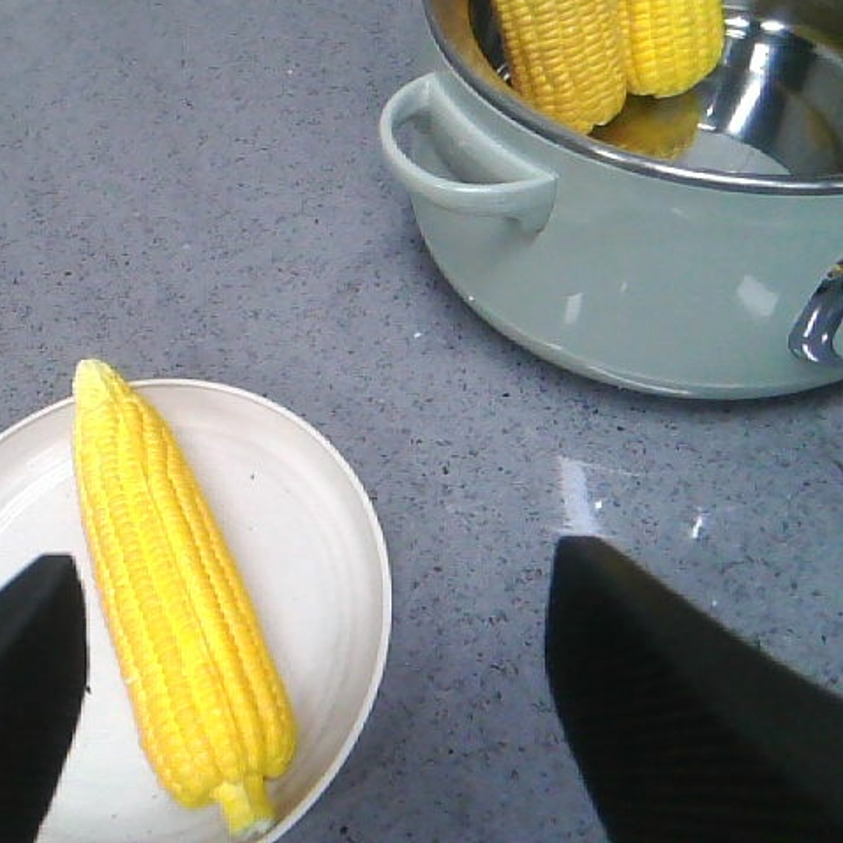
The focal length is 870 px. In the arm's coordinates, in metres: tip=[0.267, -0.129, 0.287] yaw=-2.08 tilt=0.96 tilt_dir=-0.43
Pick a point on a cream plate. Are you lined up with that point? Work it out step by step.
Cream plate: at (297, 521)
Where the gripper would land if lowered vertically: (375, 808)
Gap right in the picture ≈ -0.028 m
Gap up in the picture ≈ 0.105 m
Picture right, in the arm's axes = (cos(yaw), sin(yaw)) = (cos(-2.08), sin(-2.08)) = (-0.487, -0.873)
Picture up, in the arm's axes = (-sin(yaw), cos(yaw)) = (0.873, -0.487)
Move = gap right * picture right + gap up * picture up = -0.028 * (-0.487, -0.873) + 0.105 * (0.873, -0.487) = (0.105, -0.027) m
New position = tip + move = (0.267, -0.129) + (0.105, -0.027) = (0.372, -0.156) m
Length of the move = sqrt(0.105^2 + (-0.027)^2) = 0.108 m
Lined up (within 0.02 m)? 0.108 >= 0.02, so no
